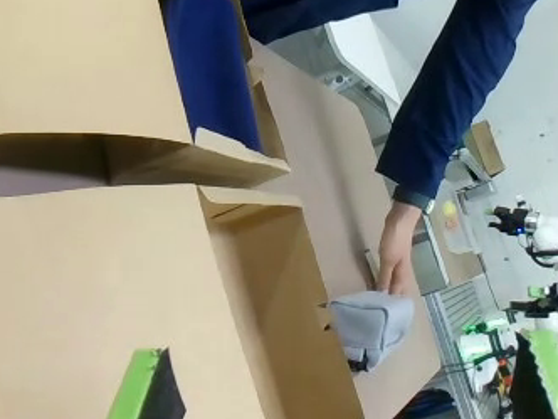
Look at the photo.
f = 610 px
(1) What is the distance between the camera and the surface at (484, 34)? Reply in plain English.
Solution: Measured from the camera, the surface at (484, 34) is 84.6 centimeters away.
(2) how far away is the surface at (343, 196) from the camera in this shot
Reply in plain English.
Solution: Seen from the camera, the surface at (343, 196) lies at a depth of 99.5 centimeters.
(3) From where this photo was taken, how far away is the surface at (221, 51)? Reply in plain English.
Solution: The range from the camera to the surface at (221, 51) is 59.4 centimeters.
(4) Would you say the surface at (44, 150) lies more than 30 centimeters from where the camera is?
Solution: Yes
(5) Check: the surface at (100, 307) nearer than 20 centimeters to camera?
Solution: No
